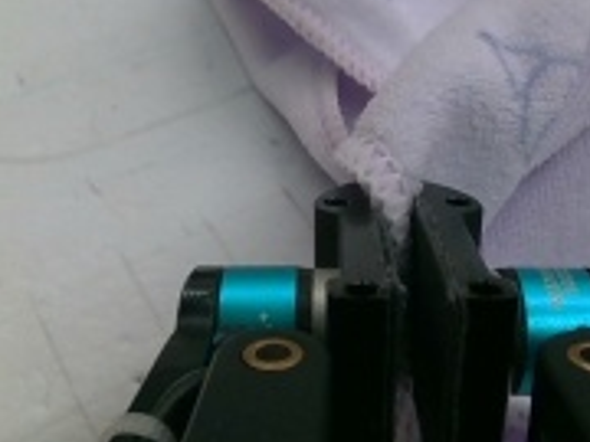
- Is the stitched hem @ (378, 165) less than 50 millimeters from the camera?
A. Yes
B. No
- B
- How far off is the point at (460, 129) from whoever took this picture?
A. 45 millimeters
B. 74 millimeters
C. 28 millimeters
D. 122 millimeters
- D
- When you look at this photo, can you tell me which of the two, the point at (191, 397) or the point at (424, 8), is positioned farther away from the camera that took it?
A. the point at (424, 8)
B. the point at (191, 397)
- A
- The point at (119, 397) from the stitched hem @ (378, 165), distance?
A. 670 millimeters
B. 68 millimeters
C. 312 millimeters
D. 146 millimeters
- B
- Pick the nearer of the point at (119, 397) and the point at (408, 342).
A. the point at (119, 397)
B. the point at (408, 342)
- B
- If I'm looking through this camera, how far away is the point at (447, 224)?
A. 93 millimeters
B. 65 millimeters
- A
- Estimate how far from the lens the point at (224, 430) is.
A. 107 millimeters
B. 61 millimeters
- B
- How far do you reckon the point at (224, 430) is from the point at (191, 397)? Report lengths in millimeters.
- 14 millimeters
